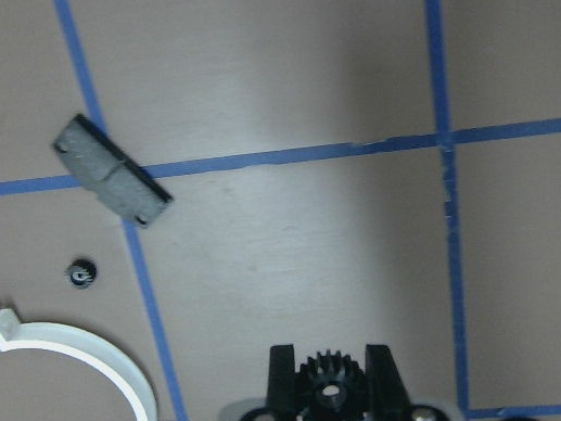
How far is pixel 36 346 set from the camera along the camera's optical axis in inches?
16.14

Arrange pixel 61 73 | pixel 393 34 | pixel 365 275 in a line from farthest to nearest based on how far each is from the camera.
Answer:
pixel 365 275, pixel 61 73, pixel 393 34

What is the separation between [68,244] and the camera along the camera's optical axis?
1.299 ft

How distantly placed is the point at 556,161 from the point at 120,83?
12.18 inches

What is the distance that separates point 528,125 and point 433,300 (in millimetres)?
148

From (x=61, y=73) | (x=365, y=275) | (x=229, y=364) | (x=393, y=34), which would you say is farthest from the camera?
(x=229, y=364)

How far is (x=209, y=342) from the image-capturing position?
0.419 meters

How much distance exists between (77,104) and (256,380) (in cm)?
26.1

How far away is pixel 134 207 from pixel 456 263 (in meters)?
0.247

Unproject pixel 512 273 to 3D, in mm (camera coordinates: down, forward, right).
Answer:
(48, 382, 177)

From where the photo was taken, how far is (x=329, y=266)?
389mm

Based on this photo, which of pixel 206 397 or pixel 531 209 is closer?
pixel 531 209

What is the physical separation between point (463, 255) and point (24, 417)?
40.6cm

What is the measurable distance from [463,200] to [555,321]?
0.130 m

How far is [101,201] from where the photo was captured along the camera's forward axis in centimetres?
38.1

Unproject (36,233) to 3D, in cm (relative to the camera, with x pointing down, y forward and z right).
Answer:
(1.8, 39.4, -18.9)

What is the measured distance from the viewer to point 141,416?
434 millimetres

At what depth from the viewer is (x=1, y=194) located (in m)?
0.385

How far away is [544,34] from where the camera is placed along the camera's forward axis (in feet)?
1.052

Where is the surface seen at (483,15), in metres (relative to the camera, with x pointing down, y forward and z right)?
(-0.126, 0.319, 0.131)

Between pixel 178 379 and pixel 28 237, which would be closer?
pixel 28 237

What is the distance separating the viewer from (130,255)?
39.6 cm

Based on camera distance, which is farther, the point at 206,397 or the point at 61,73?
the point at 206,397
